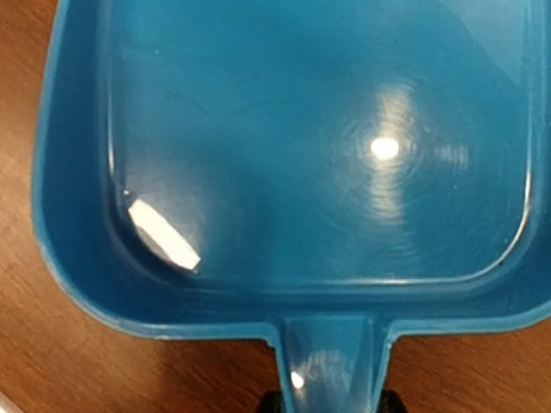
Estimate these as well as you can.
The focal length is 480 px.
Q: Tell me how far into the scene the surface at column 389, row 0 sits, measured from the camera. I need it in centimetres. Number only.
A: 10.3
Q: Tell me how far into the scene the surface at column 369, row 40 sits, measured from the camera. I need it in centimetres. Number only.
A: 10.3
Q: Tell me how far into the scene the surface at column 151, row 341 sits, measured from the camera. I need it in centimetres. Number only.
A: 10.6
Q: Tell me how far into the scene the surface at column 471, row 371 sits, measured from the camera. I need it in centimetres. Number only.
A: 10.5
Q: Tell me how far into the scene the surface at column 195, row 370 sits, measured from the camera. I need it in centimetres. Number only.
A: 10.6
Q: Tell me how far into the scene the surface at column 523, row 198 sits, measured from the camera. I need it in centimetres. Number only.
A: 10.1
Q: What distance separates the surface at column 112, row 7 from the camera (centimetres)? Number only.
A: 10.6
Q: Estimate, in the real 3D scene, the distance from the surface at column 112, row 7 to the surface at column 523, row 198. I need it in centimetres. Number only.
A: 10.9
